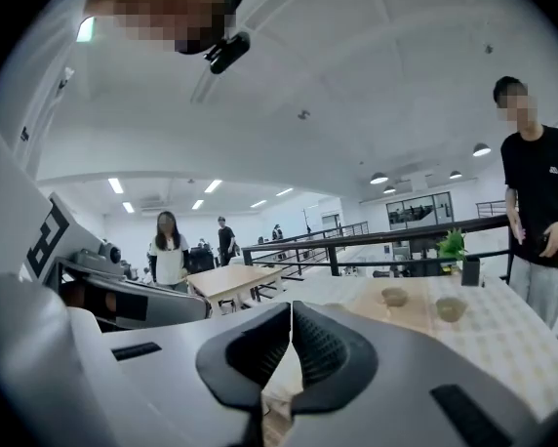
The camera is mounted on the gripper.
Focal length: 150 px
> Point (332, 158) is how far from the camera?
approximately 12.9 feet
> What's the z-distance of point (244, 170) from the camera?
approximately 8.3 feet
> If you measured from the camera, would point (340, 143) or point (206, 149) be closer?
point (206, 149)
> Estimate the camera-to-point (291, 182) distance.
approximately 10.8 feet
